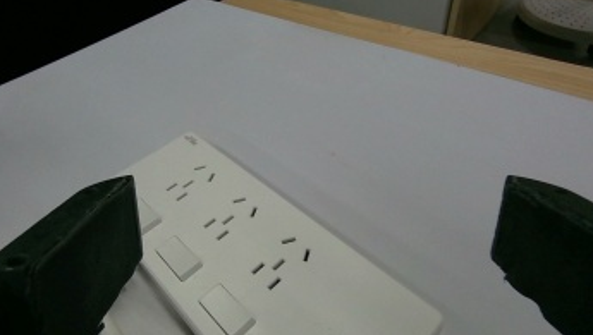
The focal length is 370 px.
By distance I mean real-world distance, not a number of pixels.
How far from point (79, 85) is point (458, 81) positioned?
0.39 meters

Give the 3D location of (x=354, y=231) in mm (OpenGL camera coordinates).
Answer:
(37, -40, -238)

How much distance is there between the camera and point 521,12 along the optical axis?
155.8cm

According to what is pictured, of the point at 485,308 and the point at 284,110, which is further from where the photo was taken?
the point at 284,110

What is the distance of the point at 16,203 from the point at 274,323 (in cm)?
23.2

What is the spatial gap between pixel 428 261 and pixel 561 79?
27.2cm

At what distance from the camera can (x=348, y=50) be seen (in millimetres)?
403

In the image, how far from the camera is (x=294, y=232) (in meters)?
0.21

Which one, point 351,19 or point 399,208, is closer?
point 399,208

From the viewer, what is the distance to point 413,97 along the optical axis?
0.34 metres

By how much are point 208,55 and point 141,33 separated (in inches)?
5.06

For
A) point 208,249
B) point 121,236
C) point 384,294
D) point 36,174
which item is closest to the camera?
point 121,236

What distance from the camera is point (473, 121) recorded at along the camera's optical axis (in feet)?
1.01

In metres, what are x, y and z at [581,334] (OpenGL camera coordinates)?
(0.053, -0.031, -0.072)

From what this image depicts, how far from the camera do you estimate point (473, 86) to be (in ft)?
1.12

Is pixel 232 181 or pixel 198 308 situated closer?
pixel 198 308

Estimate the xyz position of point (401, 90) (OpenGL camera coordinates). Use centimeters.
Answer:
(9.5, 7.1, -34.5)

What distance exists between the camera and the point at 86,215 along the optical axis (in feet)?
0.23

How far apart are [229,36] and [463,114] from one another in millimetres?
284

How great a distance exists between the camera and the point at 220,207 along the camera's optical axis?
22.8cm

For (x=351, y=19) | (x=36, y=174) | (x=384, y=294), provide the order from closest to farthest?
(x=384, y=294), (x=36, y=174), (x=351, y=19)

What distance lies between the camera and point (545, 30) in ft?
4.83

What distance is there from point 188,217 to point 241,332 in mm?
80
